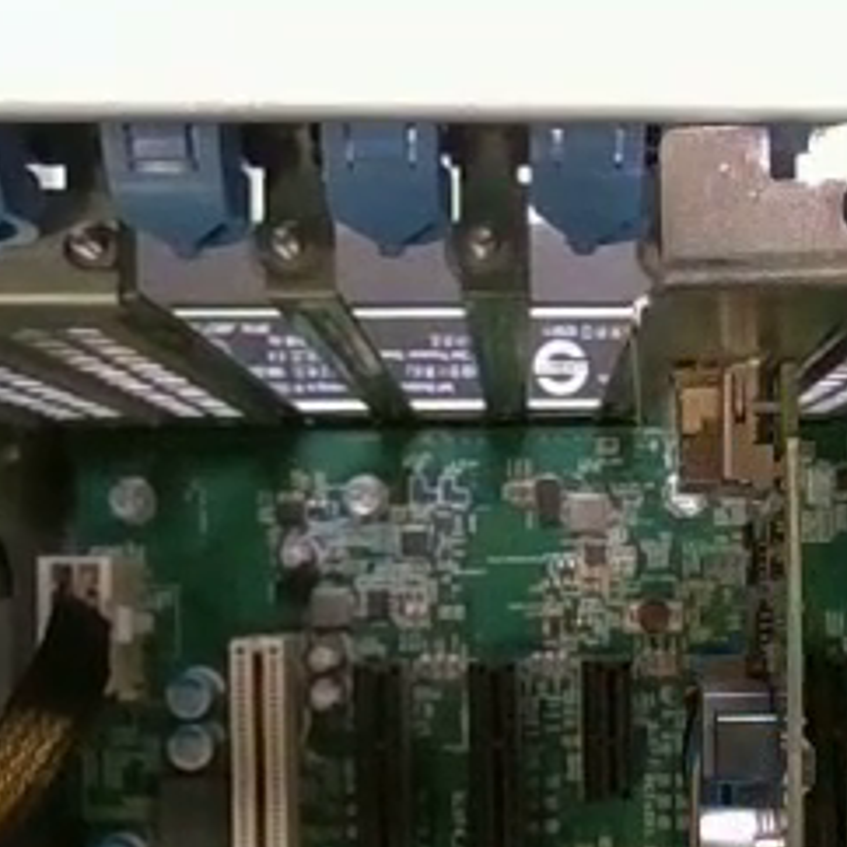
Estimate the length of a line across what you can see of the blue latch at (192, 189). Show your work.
Actual size ≈ 1.2 cm
Opposite edges: (110, 189), (239, 189)
Apparent size = 239 - 110 = 129 px
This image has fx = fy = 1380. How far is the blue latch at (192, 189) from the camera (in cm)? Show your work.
Distance = focal length · actual size / apparent size = 1380 · 1.2 / 129 = 12.8 cm
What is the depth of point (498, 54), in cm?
10.4
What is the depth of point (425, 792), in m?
0.253
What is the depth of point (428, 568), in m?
0.255
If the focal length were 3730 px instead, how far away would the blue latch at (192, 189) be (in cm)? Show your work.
Distance = focal length · actual size / apparent size = 3730 · 1.2 / 129 = 34.7 cm
